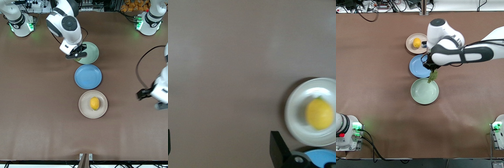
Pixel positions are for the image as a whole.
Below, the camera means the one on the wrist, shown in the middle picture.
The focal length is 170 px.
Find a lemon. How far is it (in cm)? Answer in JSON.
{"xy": [319, 114], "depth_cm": 43.5}
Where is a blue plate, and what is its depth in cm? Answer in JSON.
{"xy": [328, 156], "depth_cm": 49.3}
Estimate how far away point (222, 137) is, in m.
0.495
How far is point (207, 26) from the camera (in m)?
0.476
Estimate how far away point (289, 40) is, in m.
0.482
